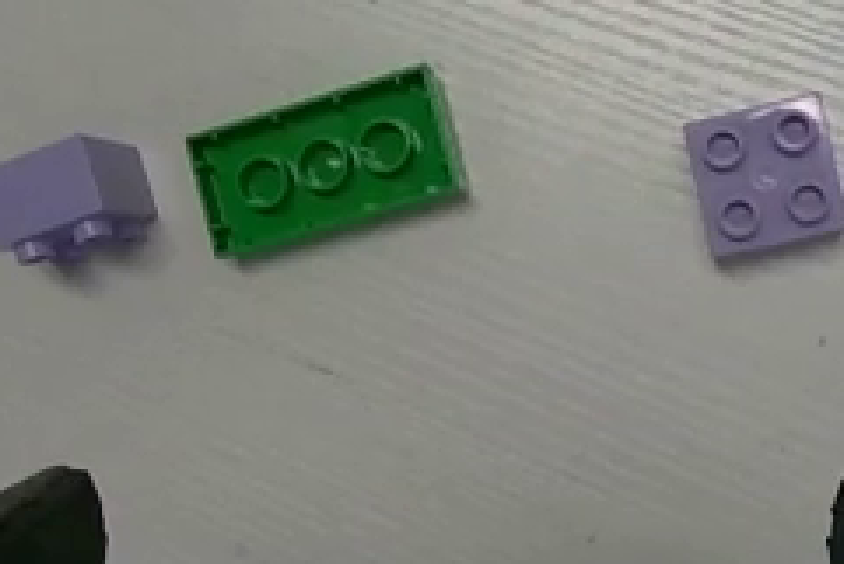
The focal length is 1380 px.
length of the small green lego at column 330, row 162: 7 cm
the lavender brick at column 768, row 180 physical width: 3 cm
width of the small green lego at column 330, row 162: 3 cm
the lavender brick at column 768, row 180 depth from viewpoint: 31 cm
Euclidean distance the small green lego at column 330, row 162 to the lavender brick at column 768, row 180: 11 cm
